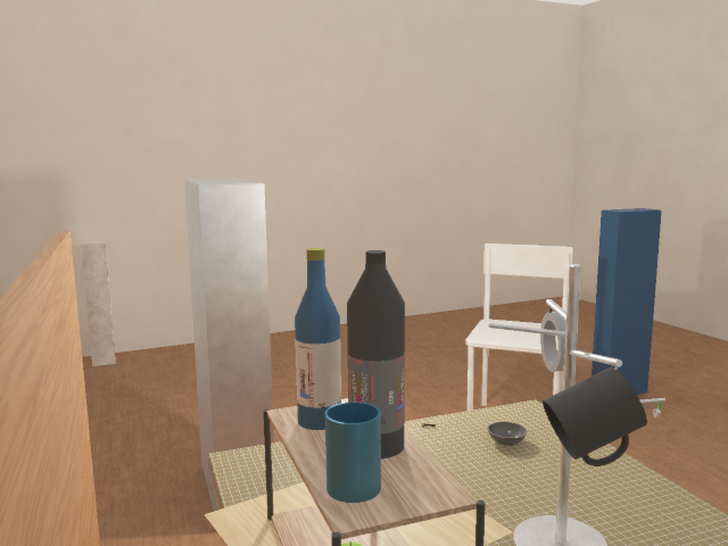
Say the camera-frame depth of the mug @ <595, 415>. around 84.1 centimeters
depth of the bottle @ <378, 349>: around 93.5 centimeters
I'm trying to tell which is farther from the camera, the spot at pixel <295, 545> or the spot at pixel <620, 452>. the spot at pixel <295, 545>
